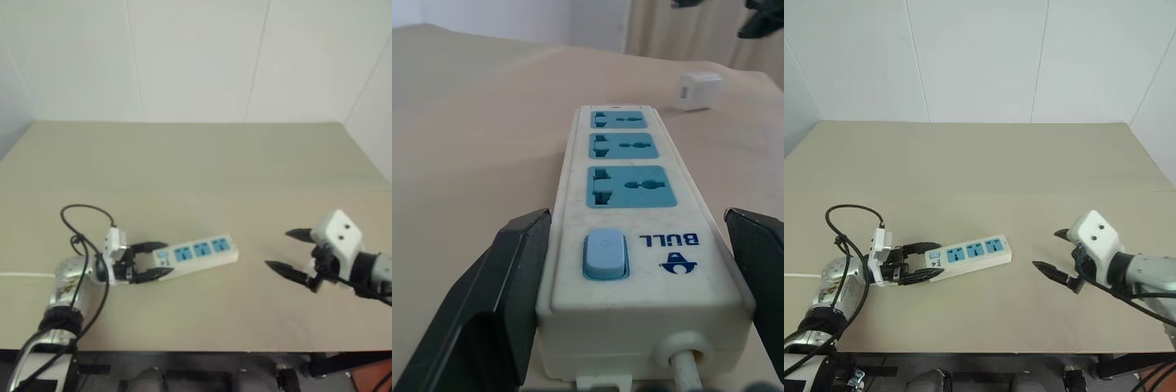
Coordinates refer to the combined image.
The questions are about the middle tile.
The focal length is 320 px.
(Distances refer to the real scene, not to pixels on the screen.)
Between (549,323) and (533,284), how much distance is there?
1.0 cm

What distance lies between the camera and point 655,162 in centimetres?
15.4

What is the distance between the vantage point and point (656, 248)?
0.319 ft

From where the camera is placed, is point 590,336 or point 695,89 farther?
point 695,89

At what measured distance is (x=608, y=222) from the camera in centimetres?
11.1

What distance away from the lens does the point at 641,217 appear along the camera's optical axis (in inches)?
4.44

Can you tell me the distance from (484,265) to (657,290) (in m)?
0.044

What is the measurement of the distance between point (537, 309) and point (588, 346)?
0.018 metres

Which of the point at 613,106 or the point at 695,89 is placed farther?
the point at 695,89

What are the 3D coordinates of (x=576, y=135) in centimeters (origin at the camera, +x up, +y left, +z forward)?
(3.4, 0.7, 18.6)

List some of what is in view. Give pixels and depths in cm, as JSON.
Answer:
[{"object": "white charger", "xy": [700, 88], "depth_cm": 33.1}]

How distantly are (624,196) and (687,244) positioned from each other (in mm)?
36

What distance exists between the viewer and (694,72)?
33.2 centimetres

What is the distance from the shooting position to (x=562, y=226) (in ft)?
0.364

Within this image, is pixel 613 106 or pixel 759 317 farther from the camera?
pixel 613 106

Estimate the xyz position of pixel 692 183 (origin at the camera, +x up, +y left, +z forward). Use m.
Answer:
(0.005, -0.045, 0.137)

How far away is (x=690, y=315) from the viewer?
0.079 metres

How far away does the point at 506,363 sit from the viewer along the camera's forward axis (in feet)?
0.216
